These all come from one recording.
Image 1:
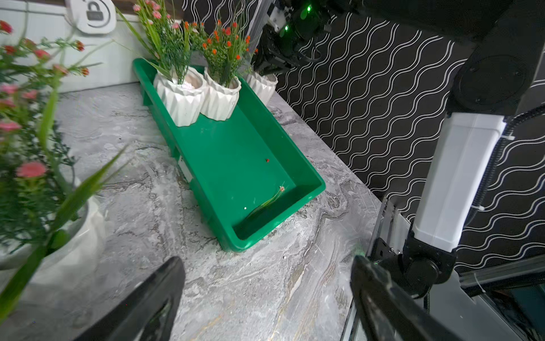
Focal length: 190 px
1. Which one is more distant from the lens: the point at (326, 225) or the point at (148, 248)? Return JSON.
{"value": "point at (326, 225)"}
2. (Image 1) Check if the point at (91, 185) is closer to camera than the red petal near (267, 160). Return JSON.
{"value": true}
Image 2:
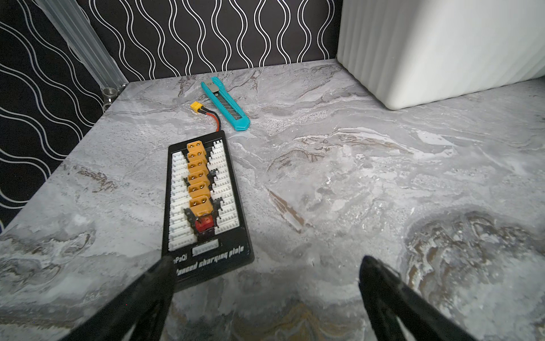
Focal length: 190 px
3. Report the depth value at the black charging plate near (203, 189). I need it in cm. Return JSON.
{"value_cm": 17.1}
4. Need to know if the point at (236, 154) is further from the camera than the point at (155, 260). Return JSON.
{"value": true}
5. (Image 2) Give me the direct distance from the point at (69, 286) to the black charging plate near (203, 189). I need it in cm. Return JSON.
{"value_cm": 12.6}
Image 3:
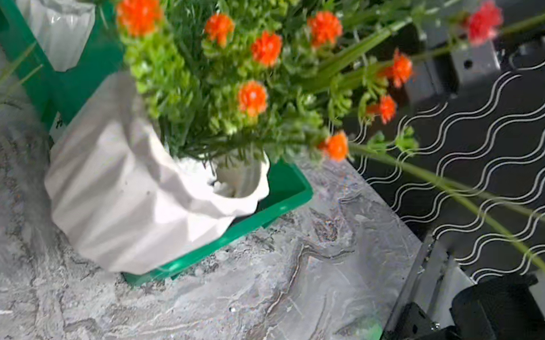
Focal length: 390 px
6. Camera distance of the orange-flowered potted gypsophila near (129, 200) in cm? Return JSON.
{"value_cm": 16.1}
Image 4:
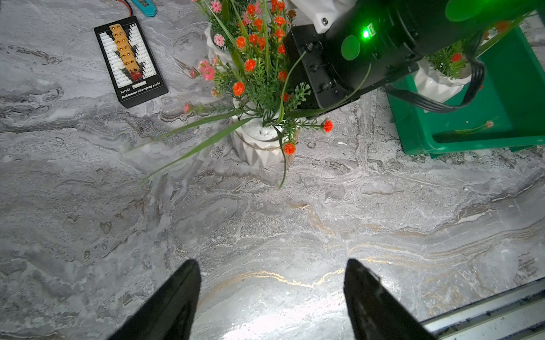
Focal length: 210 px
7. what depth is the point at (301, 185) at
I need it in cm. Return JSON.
{"value_cm": 30.7}
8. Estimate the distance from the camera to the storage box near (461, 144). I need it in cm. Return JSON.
{"value_cm": 27.4}
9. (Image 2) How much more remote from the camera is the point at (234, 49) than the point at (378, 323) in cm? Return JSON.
{"value_cm": 31.3}
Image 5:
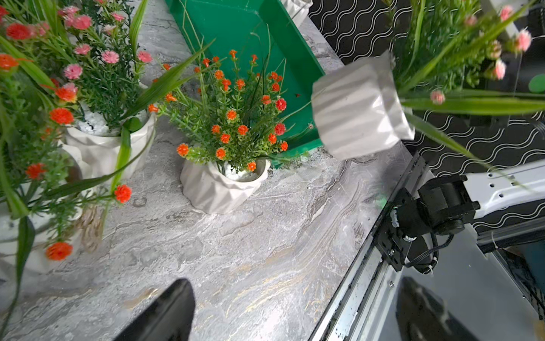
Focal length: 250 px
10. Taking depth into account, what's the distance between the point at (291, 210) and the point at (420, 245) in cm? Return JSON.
{"value_cm": 27.9}
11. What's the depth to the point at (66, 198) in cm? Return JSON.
{"value_cm": 16.9}
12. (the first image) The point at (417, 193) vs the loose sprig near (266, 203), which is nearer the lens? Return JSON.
{"value": "loose sprig near (266, 203)"}
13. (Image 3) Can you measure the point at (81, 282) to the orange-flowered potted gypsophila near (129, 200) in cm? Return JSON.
{"value_cm": 16.3}
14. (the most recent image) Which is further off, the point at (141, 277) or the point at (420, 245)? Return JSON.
{"value": "point at (420, 245)"}
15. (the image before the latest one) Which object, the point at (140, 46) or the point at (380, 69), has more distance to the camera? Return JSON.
{"value": "point at (140, 46)"}
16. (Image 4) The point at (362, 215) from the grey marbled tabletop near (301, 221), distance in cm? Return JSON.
{"value_cm": 9.1}
